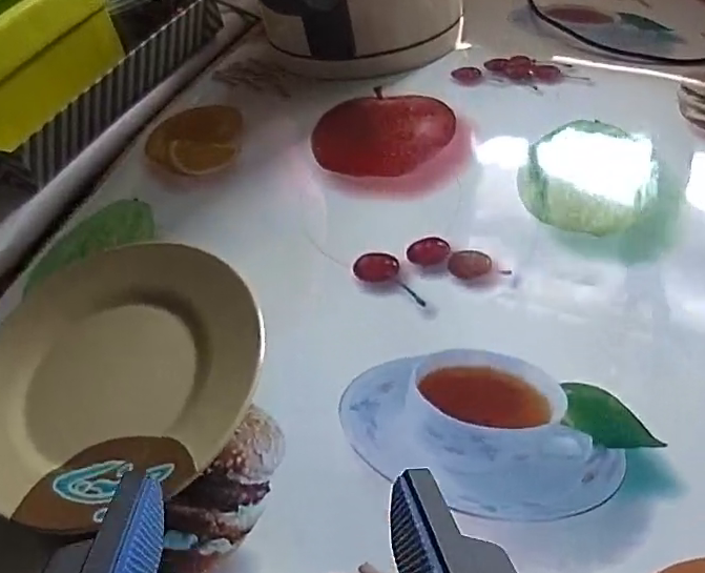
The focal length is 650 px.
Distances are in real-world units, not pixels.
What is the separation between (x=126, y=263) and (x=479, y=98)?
0.740 ft

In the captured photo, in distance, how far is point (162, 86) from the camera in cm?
47.9

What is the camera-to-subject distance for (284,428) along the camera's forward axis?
0.249 meters

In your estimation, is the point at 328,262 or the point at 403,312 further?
the point at 328,262

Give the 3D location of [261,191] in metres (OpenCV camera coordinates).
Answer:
(-0.049, -0.052, 0.347)

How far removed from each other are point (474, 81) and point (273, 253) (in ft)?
0.589

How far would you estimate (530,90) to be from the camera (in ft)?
1.229

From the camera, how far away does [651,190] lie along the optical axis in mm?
302

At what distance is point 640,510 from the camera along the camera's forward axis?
0.202m

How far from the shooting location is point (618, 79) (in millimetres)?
372

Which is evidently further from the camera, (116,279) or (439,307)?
(116,279)

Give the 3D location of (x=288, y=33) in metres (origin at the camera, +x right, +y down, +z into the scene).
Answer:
(-0.039, -0.169, 0.408)

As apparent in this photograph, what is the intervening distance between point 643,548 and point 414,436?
0.095 m

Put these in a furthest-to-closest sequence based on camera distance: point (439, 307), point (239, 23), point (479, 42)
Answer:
point (239, 23) > point (479, 42) > point (439, 307)

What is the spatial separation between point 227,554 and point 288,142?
0.241 m

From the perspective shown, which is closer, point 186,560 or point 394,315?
point 186,560

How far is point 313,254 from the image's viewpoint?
0.309 m

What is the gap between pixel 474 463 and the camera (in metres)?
0.226

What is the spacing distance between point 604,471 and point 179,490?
0.503ft

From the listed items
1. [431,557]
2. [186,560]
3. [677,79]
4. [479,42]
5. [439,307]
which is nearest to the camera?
[431,557]

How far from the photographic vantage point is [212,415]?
0.780 feet

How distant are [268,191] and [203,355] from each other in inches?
4.56

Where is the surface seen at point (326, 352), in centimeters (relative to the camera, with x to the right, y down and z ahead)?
(-1.1, 2.8, 27.0)
